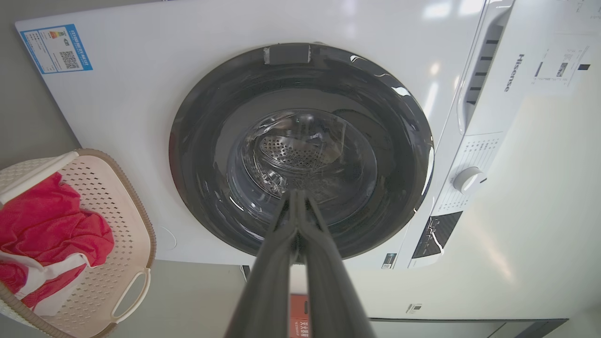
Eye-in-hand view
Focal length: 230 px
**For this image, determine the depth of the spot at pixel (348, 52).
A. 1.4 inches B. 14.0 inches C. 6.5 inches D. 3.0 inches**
B

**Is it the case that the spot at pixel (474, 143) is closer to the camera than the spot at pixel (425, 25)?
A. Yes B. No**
B

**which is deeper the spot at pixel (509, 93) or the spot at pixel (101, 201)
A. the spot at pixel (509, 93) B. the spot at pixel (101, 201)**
B

